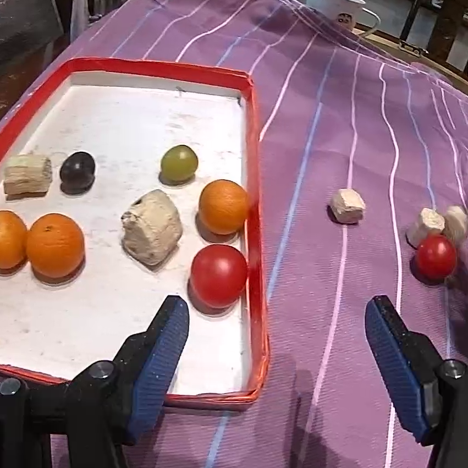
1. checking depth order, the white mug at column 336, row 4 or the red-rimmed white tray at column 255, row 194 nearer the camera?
the red-rimmed white tray
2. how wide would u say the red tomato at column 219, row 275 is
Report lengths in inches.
1.1 inches
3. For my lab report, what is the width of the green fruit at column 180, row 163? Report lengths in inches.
1.1 inches
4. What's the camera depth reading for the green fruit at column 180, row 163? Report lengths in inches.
8.9 inches
